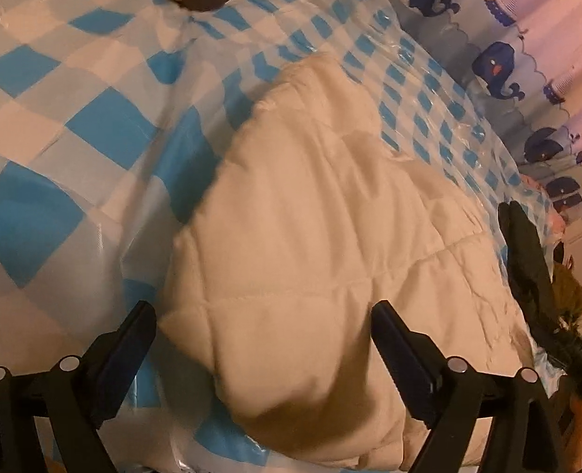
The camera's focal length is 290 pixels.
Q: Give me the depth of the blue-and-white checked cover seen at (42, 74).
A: The estimated depth of the blue-and-white checked cover seen at (42, 74) from the camera is 12.9 cm.
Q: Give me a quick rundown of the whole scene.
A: A rumpled cream or tan piece of cloth lies in a heap on a blue-and-white patterned sheet. Dark gripper parts with round fasteners come in from the bottom edge. Another fabric with dark ring-shaped motifs shows at the top right.
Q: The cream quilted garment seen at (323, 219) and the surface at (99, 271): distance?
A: A straight line from the cream quilted garment seen at (323, 219) to the surface at (99, 271) would be 11.2 cm long.
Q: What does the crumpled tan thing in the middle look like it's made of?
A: Soft fabric
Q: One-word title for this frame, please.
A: Laundry
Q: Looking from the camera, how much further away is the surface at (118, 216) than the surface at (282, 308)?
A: The distance from the camera to the surface at (118, 216) exceeds that to the surface at (282, 308) by 4.1 cm.
